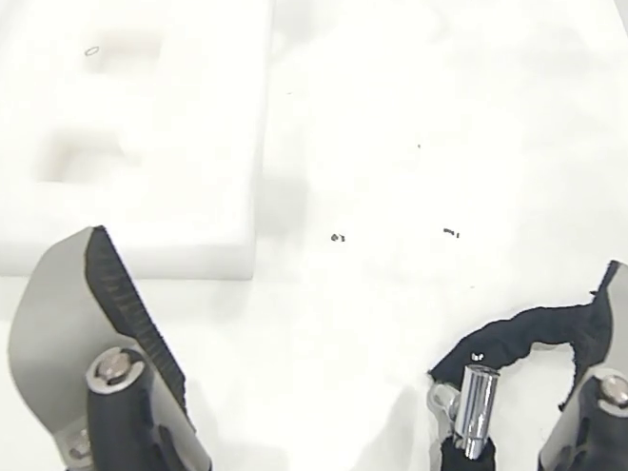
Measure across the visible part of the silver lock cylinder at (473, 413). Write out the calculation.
Actual span ≈ 4.8 cm
Edges: (465, 456), (484, 365)
Span in pixels = √((484 - 465)² + (456 - 365)²) = 93 px
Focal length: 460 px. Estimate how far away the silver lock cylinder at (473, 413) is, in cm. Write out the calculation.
Distance from the camera = focal length × actual span / span in pixels = 460 × 4.8 / 93 = 23.7 cm
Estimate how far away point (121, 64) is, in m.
0.31
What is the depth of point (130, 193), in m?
0.26
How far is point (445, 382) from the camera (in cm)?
26.8
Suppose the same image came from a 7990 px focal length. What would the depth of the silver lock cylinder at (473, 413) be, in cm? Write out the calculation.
Distance from the camera = focal length × actual span / span in pixels = 7990 × 4.8 / 93 = 412.4 cm
